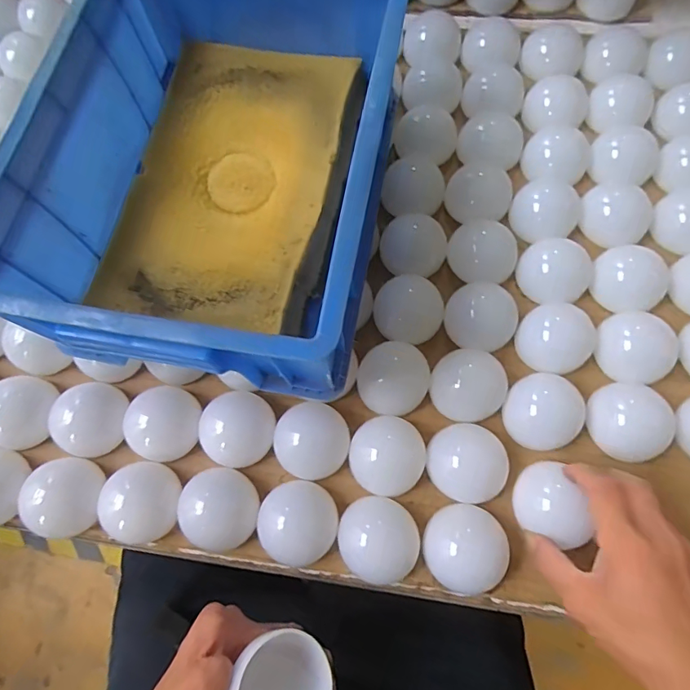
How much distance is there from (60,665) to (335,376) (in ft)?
3.932

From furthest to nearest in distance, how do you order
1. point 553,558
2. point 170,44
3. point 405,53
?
point 405,53
point 170,44
point 553,558

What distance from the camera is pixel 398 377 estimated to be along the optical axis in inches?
16.04

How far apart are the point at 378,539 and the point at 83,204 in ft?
1.226

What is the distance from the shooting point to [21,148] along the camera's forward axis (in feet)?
1.073

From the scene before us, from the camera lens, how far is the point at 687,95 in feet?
1.594

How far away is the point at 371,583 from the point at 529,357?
23.7 centimetres

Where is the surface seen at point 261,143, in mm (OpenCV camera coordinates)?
(-78, -187, 427)

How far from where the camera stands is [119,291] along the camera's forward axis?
0.359 metres

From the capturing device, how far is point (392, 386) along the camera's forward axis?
406mm

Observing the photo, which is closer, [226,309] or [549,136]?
[226,309]

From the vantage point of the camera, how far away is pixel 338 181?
1.334 ft

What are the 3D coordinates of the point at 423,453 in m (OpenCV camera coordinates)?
(0.067, 0.093, 0.393)

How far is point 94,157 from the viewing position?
39.5 cm

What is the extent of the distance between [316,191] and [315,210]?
0.019 m

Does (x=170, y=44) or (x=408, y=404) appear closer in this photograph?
(x=408, y=404)

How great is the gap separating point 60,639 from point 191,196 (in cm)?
118.9

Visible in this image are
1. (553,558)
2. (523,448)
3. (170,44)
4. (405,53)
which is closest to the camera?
(553,558)

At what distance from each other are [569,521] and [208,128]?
456 mm

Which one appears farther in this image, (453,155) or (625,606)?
(453,155)

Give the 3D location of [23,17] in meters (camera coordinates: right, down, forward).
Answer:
(-0.397, -0.404, 0.566)

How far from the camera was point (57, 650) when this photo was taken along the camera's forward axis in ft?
3.523

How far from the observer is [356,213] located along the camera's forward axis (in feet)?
1.364
